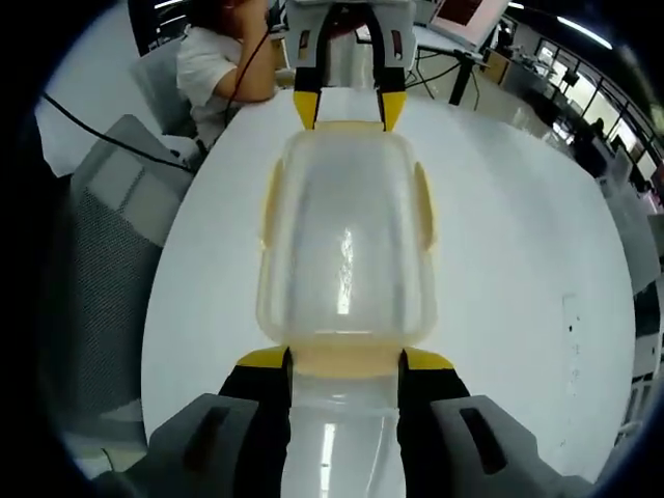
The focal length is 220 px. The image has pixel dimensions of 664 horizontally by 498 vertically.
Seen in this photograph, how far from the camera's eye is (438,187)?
0.866 ft

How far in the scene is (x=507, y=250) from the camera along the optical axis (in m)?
0.23

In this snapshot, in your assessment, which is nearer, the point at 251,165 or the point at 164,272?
the point at 164,272

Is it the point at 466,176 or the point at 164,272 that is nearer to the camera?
the point at 164,272

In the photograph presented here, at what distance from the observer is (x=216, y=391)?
6.30 inches

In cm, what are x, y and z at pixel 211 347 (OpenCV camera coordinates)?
(-13.0, 9.6, 18.0)

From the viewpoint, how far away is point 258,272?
0.21 meters

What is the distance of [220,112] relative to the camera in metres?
0.51

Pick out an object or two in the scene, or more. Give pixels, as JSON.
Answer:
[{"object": "chair", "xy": [104, 239]}, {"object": "side latches", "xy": [423, 208]}, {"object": "seated person", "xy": [224, 58]}]

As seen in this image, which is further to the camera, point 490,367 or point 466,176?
point 466,176

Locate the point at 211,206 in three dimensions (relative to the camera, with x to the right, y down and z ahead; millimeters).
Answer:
(-169, -59, 250)

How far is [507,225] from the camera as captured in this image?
242 mm

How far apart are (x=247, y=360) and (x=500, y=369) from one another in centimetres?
24.5

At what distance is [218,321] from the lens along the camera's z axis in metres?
0.19

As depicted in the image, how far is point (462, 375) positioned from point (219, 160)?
0.43 m

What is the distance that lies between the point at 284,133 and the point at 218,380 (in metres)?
0.35

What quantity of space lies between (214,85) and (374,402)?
0.62m

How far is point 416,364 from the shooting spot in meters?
0.09
